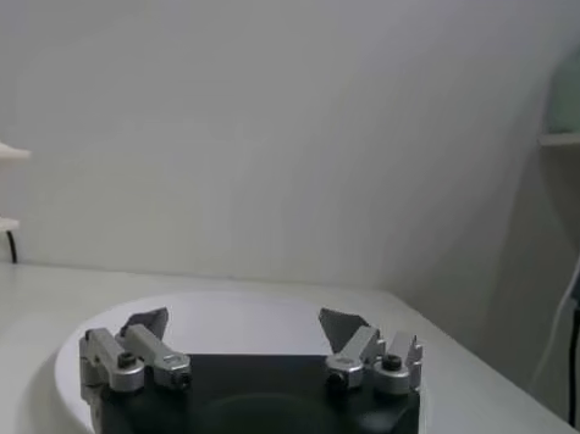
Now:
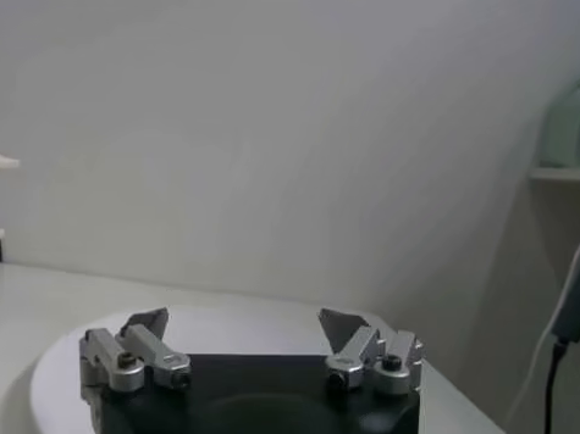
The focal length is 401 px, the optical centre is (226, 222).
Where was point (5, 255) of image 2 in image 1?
[19, 255]
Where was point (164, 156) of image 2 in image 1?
[169, 147]
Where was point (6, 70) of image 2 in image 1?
[9, 71]
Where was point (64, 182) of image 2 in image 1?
[72, 179]
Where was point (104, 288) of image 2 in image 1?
[118, 281]
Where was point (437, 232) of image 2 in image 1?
[448, 206]
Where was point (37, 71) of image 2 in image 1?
[39, 70]
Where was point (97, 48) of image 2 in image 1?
[96, 43]
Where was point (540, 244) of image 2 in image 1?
[553, 212]
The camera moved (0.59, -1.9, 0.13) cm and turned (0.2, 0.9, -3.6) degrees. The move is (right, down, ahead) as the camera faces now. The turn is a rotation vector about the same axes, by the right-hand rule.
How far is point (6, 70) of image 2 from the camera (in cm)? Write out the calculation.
In image 1: (9, 71)
Lens distortion: small
Corrected for the turn = (9, 71) rotated by (-0.2, -0.9, 3.6) degrees = (11, 58)
Shift in y = 58 − 70 = -12 px
Pixels from centre = 58 − 222 = -164 px
Depth = (focal length × move down − pixels from centre × move ahead) / shift = (401 × (-1.9) − (-164) × 0.13) / (-12) = (-761.9 − (-21.32)) / (-12) = -740.58 / (-12) = 61.7 cm
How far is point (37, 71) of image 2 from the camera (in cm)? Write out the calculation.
In image 1: (39, 70)
Lens distortion: small
Corrected for the turn = (39, 70) rotated by (-0.2, -0.9, 3.6) degrees = (42, 59)
Shift in y = 59 − 71 = -12 px
Pixels from centre = 59 − 222 = -163 px
Depth = (focal length × move down − pixels from centre × move ahead) / shift = (401 × (-1.9) − (-163) × 0.13) / (-12) = (-761.9 − (-21.19)) / (-12) = -740.71 / (-12) = 61.7 cm
